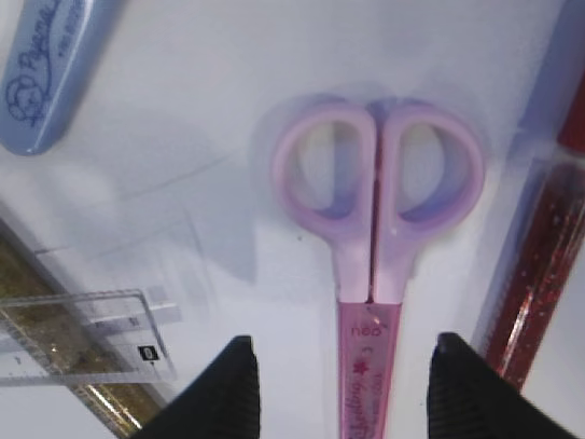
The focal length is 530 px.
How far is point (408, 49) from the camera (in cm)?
12.3
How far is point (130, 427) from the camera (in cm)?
16.4
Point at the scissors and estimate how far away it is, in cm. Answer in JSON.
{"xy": [377, 237], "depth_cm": 13.8}
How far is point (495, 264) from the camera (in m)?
0.148
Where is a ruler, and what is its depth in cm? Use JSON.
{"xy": [89, 339], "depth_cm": 15.5}
